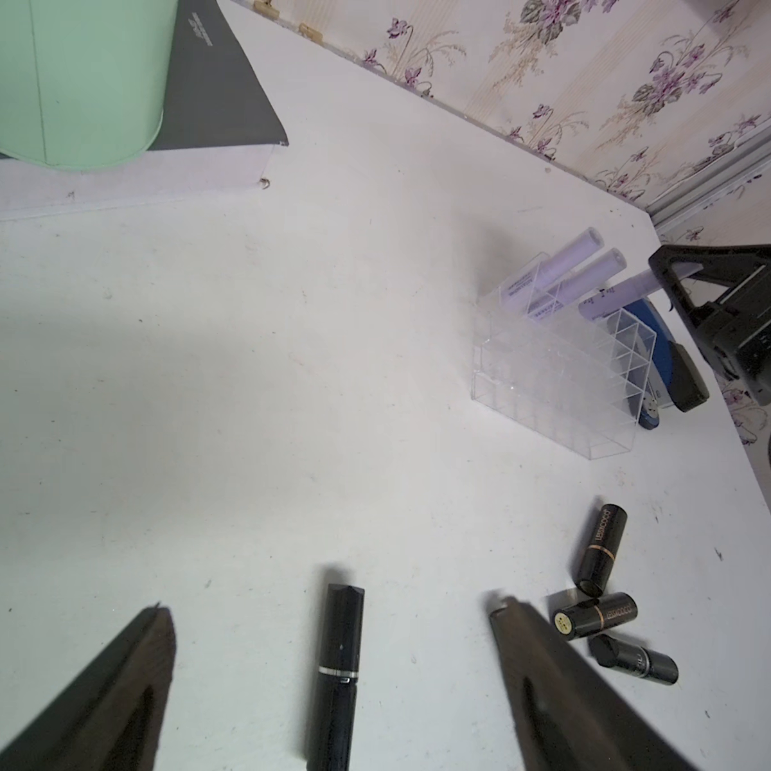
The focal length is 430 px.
Input: What is the vertical displacement of the mint-green pen cup from the gripper axis in the gripper frame (mm)? Leave out the unit. Positive means down.
Output: -111
Input: How far should I advance the hand so its fingertips are level with the mint-green pen cup (mm)? Leave out the unit.
Output: 136
Input: Measure the sideways offset of the mint-green pen cup from the jaws. Use mm. Leave out the unit. Use signs: + is right.
Output: -113
